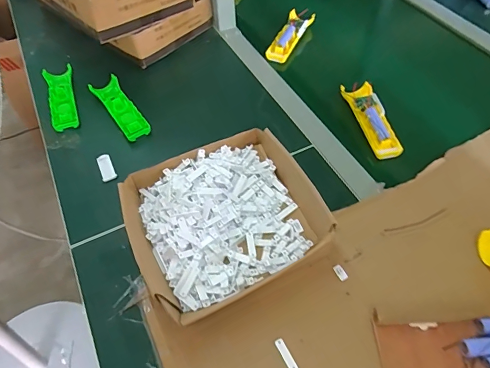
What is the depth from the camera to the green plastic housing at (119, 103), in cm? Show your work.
Edges: (110, 75), (150, 133)
Actual size across the view ~ 12.6 cm
Size in the image = sqrt((150 - 110)**2 + (133 - 75)**2) = 70 px
Focal length ~ 400 px
Distance = focal length * actual size / size in the image = 400 * 12.6 / 70 = 72.0 cm
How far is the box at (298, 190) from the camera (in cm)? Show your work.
Edges: (136, 262), (305, 173)
Actual size across the view ~ 26.1 cm
Size in the image = sqrt((305 - 136)**2 + (262 - 173)**2) = 191 px
Distance = focal length * actual size / size in the image = 400 * 26.1 / 191 = 54.7 cm
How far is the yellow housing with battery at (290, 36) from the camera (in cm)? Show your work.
Edges: (312, 14), (281, 64)
Actual size across the view ~ 12.2 cm
Size in the image = sqrt((312 - 281)**2 + (64 - 14)**2) = 59 px
Distance = focal length * actual size / size in the image = 400 * 12.2 / 59 = 82.7 cm
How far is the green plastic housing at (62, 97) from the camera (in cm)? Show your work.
Edges: (45, 69), (58, 132)
Actual size across the view ~ 11.8 cm
Size in the image = sqrt((58 - 45)**2 + (132 - 69)**2) = 64 px
Distance = focal length * actual size / size in the image = 400 * 11.8 / 64 = 73.8 cm
